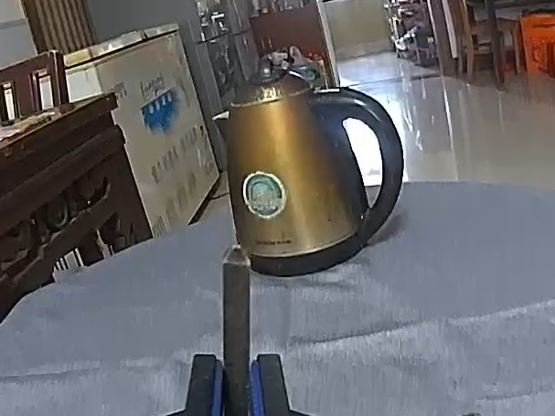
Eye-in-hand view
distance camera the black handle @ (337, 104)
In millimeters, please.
Roughly 575 millimeters from the viewpoint.
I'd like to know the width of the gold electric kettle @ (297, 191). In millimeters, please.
Best guess: 188 millimeters.
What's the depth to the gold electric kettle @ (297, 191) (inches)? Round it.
The gold electric kettle @ (297, 191) sits about 23 inches away.
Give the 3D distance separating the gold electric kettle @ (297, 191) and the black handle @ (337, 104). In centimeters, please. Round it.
Close to 10 centimeters.
